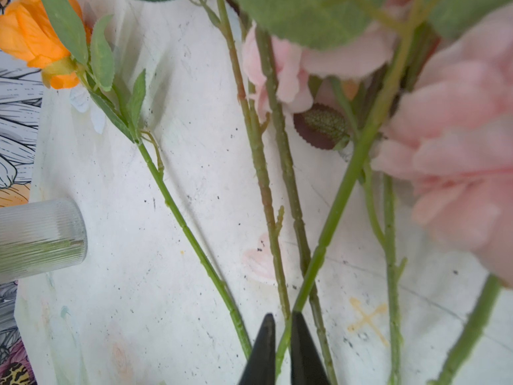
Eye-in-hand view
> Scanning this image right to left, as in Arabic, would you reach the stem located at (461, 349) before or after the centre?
before
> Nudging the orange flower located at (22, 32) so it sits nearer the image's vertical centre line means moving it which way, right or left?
right
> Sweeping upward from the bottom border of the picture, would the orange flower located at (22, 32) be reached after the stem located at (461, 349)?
yes
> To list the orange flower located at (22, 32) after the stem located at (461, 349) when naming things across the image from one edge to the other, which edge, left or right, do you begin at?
right
